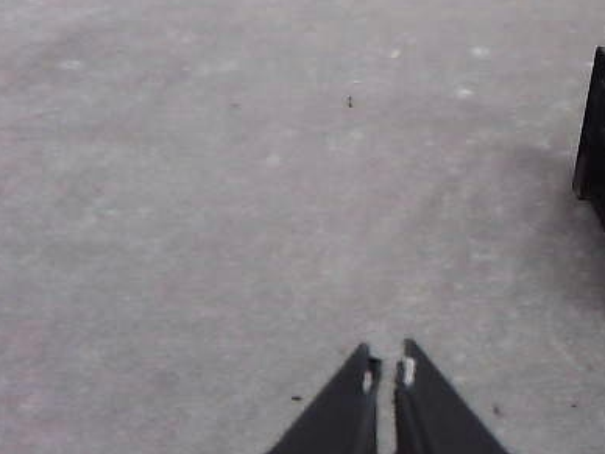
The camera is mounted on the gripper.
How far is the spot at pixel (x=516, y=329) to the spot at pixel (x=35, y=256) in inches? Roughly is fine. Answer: around 9 inches
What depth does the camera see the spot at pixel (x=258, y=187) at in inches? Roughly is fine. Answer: around 15 inches
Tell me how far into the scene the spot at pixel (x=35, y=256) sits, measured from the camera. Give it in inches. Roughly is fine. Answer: around 14 inches
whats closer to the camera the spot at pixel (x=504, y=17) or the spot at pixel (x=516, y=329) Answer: the spot at pixel (x=516, y=329)
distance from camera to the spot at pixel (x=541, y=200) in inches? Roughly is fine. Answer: around 14 inches
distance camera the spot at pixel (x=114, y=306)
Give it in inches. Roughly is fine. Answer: around 13 inches
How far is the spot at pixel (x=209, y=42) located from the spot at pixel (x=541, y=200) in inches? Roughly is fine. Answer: around 13 inches
